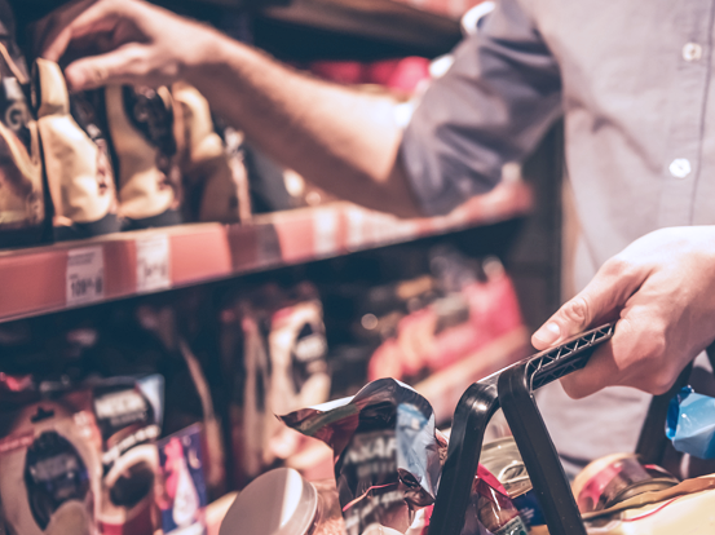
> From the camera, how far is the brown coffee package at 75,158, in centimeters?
90.7 centimeters
